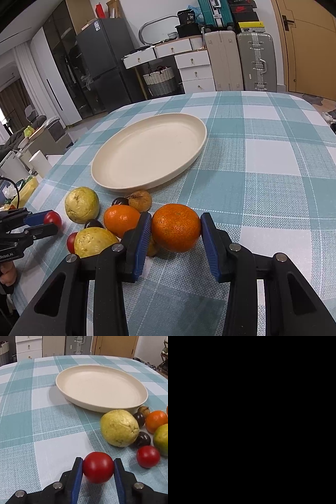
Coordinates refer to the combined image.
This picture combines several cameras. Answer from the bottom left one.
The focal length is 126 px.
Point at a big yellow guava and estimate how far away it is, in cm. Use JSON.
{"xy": [119, 428], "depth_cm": 16.6}
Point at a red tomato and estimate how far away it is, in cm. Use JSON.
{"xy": [98, 467], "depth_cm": 11.2}
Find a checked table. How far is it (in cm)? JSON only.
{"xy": [5, 415], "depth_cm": 20.8}
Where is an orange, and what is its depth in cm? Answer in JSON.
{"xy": [156, 421], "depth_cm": 21.2}
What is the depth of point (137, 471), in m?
0.175
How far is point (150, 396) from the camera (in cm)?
34.9
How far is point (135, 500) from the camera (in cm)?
6.7
